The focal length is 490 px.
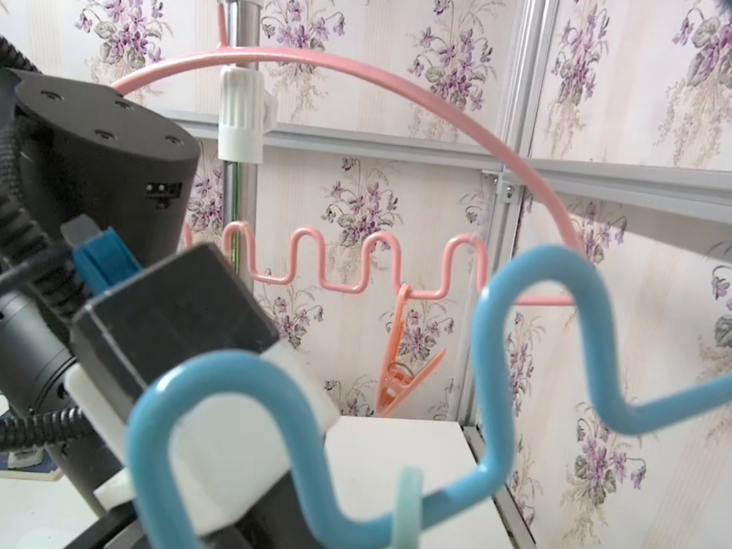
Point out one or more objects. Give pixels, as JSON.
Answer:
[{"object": "orange clip", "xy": [390, 392]}, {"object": "pink hanger", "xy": [344, 287]}]

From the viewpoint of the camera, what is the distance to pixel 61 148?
16.3cm

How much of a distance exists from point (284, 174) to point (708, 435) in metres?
0.602

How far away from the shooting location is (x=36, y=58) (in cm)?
70.5

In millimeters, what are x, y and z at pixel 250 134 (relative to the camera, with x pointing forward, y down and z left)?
(314, -78, 70)

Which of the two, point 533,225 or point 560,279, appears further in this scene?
point 533,225

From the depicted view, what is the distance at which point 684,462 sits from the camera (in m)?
0.389

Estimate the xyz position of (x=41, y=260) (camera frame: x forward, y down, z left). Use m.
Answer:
(0.108, -0.002, 0.071)

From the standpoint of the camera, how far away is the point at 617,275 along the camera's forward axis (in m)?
0.509

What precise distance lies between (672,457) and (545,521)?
0.204 metres

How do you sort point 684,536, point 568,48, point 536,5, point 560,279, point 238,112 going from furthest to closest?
point 536,5 → point 568,48 → point 684,536 → point 238,112 → point 560,279

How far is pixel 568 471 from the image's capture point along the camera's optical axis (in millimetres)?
532

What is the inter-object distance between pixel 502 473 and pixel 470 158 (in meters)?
0.670

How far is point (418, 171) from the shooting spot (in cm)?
76.9

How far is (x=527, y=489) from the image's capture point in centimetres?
60.8

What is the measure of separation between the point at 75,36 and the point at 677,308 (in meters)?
0.787

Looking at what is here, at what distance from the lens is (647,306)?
18.11 inches
